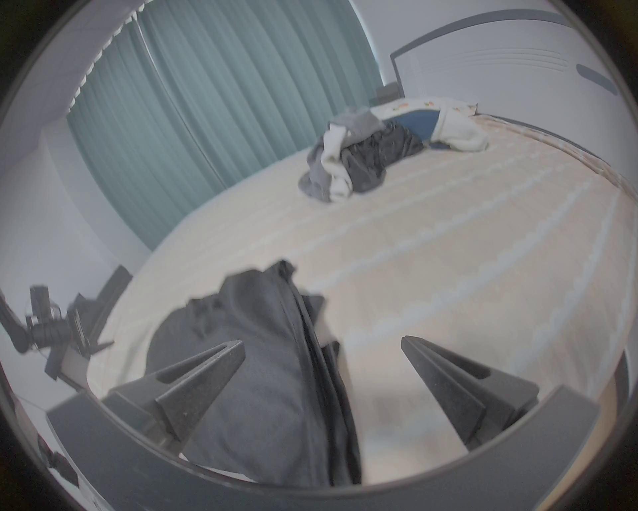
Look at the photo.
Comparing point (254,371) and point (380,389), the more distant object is point (254,371).
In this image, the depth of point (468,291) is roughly 4.7 in.
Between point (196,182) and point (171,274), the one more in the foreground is point (171,274).
